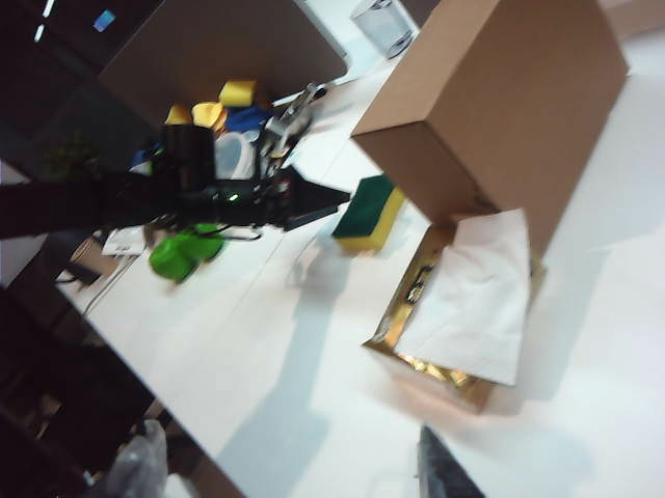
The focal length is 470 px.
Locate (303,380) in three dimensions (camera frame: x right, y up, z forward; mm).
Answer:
(-37, -144, 513)

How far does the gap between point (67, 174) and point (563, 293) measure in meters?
1.636

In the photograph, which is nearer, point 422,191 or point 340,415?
point 422,191

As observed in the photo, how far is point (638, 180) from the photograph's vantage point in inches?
15.34

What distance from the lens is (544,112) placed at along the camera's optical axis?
0.388m

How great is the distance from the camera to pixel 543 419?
0.325m

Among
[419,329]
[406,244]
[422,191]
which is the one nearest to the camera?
[419,329]

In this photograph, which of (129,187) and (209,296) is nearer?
(129,187)

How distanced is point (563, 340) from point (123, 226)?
1.403ft

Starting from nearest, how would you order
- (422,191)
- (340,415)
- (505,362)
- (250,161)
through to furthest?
(505,362) < (422,191) < (340,415) < (250,161)

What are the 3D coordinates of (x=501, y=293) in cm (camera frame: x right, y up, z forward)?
(11.8, -3.3, 34.3)

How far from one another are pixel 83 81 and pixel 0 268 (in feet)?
4.822

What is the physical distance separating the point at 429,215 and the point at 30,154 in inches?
148.51

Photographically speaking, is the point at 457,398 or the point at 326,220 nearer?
the point at 457,398

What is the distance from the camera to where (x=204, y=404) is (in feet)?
2.022

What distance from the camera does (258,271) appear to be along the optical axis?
744 mm

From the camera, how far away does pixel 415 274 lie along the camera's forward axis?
1.313 ft

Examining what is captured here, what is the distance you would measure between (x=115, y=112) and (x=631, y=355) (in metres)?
3.992

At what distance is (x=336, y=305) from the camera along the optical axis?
556 millimetres

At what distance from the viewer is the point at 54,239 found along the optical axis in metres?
1.371

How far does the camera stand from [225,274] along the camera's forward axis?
2.681 ft

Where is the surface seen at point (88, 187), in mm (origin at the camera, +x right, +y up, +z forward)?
(-249, 60, 474)

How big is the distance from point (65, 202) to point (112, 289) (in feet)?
2.727
